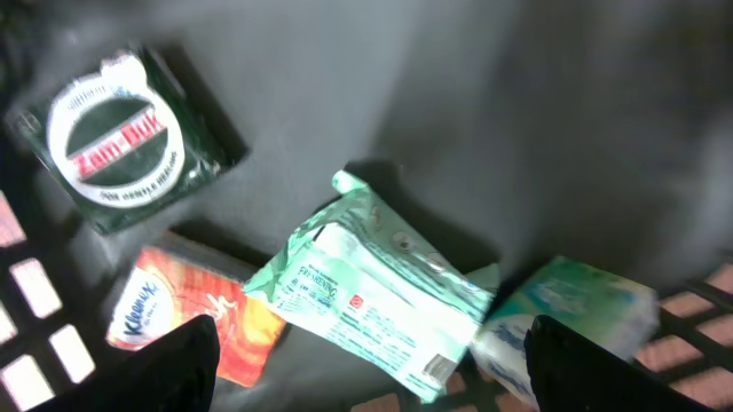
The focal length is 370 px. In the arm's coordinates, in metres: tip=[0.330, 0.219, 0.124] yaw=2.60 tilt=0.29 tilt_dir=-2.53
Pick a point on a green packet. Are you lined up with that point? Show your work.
Green packet: pixel (357, 282)
Going straight down, the gripper lands at: (348, 254)
Error right in the image ≈ 0.004 m
Error up in the image ≈ -0.013 m
Image right, in the arm's axes = (cos(yaw), sin(yaw)) = (cos(2.60), sin(2.60)) = (-0.857, 0.516)
Image up, in the arm's axes = (-sin(yaw), cos(yaw)) = (-0.516, -0.857)
Move = error right * image right + error up * image up = 0.004 * (-0.857, 0.516) + (-0.013) * (-0.516, -0.857) = (0.003, 0.013) m
Target = tip + move = (0.330, 0.219) + (0.003, 0.013) = (0.333, 0.232) m
Distance to move = sqrt(0.003^2 + 0.013^2) = 0.013 m
Lined up (within 0.02 m)? 0.013 < 0.02, so yes
